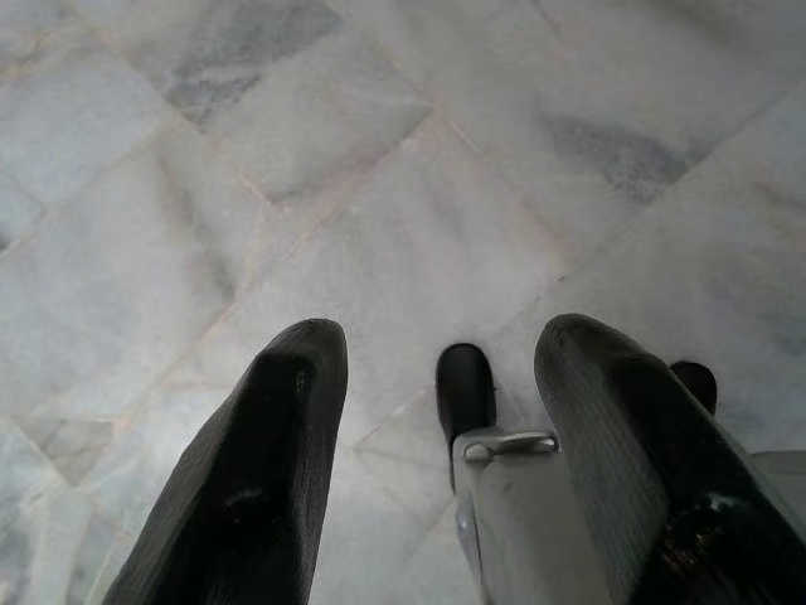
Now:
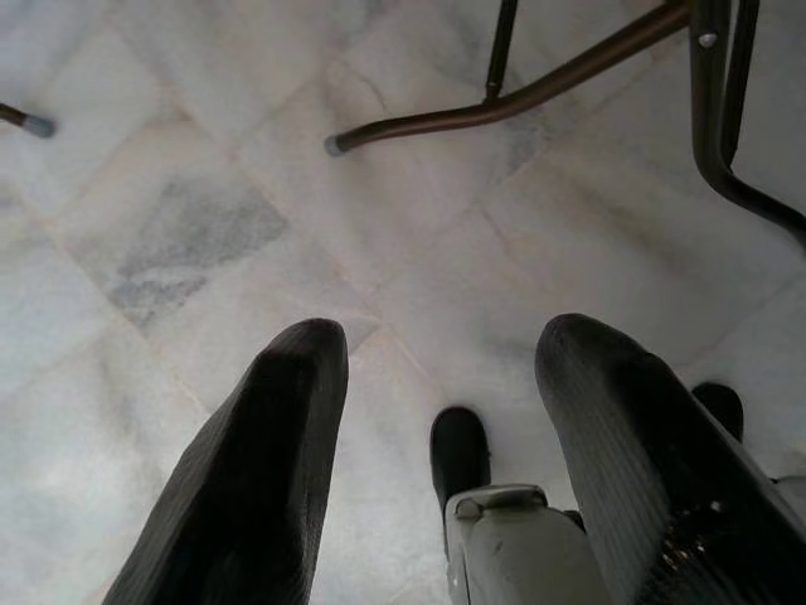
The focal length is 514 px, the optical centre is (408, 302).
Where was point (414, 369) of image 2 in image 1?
[467, 149]
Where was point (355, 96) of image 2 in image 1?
out of view
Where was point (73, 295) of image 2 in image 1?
[131, 97]
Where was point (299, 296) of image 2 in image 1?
[352, 86]
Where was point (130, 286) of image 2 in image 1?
[186, 86]
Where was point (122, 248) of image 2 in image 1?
[178, 51]
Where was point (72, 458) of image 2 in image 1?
[136, 250]
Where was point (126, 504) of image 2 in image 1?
[190, 291]
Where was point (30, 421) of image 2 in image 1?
[95, 218]
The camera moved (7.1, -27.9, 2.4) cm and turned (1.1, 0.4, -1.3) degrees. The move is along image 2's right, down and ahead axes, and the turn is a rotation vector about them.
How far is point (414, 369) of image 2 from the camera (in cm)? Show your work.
Match in image 1: (467, 149)
Lens distortion: small
Without the rotation = (467, 149) rotated by (-1.1, -0.4, 1.3) degrees = (466, 161)
Parallax in y = 161 − 369 = -208 px
Pixels from centre = 161 − 302 = -141 px
Depth = (focal length × move down − pixels from centre × move ahead) ÷ parallax = (514 × (-27.9) − (-141) × 2.4) ÷ (-208) = (-14340.6 − (-338.4)) ÷ (-208) = -14002.2 ÷ (-208) = 67.3 cm
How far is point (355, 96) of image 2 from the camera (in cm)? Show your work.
Match in image 1: out of view, so can't triangulate
Estimated depth ≈ 70.5 cm
